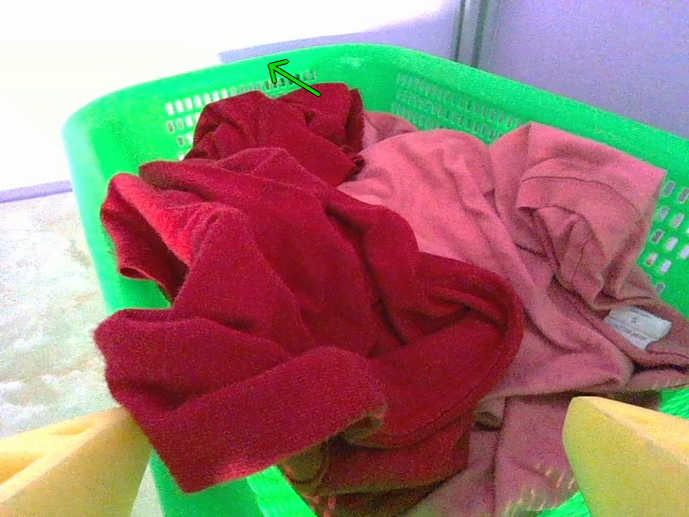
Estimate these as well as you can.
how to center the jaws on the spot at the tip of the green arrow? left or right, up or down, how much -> I'd say 5.6 centimetres to the left and 7.3 centimetres up.
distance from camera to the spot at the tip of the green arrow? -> Roughly 29.1 centimetres from the viewpoint.
